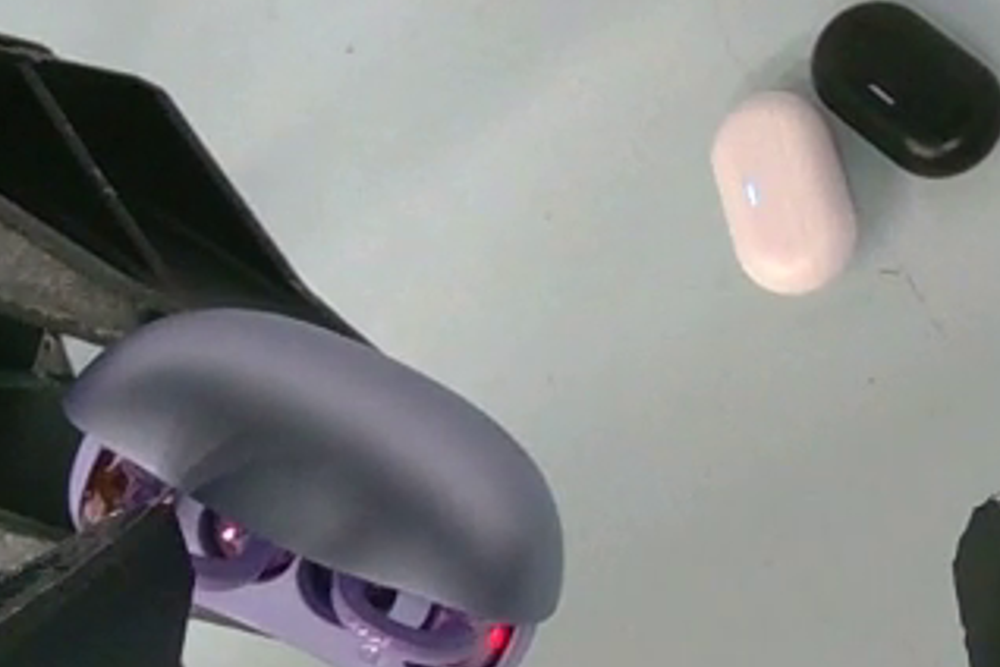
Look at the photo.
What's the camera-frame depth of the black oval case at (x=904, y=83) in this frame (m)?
0.414
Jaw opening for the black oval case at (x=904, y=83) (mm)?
40
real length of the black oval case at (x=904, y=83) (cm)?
6.5
